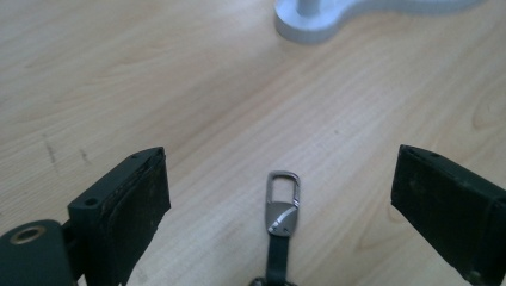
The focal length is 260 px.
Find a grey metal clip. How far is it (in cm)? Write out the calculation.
Location: (282, 211)
Endpoints: (280, 235), (284, 172)
Apparent size = √((284 - 280)² + (235 - 172)²) = 63 px
Actual size ≈ 4.3 cm
Distance from the camera = focal length · actual size / apparent size = 260 · 4.3 / 63 = 17.7 cm
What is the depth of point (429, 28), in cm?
23.3
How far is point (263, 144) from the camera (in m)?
0.191
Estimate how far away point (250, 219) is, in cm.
16.9
